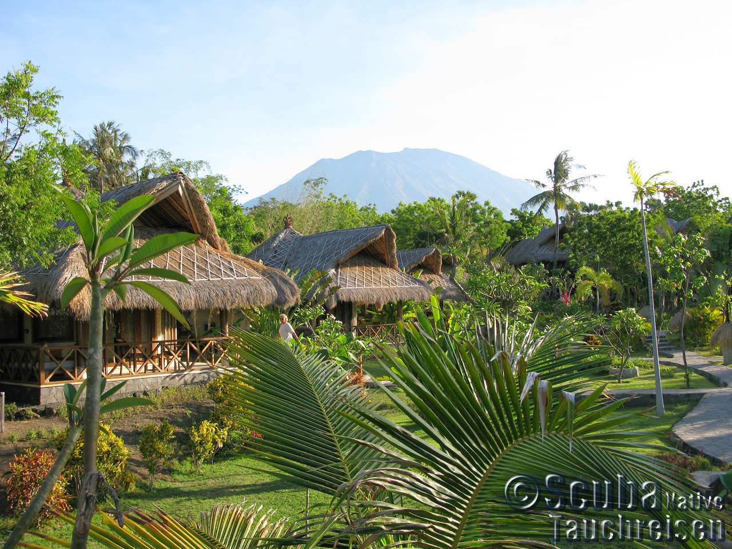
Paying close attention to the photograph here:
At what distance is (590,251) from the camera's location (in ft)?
74.9

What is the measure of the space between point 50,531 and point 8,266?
11.5ft

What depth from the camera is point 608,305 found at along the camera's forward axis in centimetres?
2169

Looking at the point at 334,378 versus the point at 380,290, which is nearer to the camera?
the point at 334,378

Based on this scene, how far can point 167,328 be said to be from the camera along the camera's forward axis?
12750 millimetres

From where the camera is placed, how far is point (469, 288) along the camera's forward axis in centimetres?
1229

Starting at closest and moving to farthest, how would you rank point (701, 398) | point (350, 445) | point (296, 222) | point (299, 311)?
1. point (350, 445)
2. point (701, 398)
3. point (299, 311)
4. point (296, 222)

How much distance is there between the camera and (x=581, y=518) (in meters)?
1.20

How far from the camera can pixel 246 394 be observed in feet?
6.72

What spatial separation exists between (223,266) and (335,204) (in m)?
24.5

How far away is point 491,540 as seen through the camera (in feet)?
3.70

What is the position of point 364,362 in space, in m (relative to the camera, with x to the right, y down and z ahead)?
(-0.03, 2.09, 13.95)

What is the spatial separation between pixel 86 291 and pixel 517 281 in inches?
316

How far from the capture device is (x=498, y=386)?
136 centimetres

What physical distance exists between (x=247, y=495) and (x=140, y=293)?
5081mm

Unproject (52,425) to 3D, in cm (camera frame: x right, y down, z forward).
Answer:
(-437, 211, 817)

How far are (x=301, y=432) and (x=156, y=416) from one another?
755cm

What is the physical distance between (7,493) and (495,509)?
568 cm

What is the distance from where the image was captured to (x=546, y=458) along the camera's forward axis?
1195 millimetres

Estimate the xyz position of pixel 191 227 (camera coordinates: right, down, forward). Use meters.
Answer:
(-3.56, -0.97, 11.97)

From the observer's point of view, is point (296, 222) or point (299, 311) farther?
point (296, 222)

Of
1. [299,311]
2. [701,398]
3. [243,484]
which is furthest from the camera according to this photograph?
[299,311]
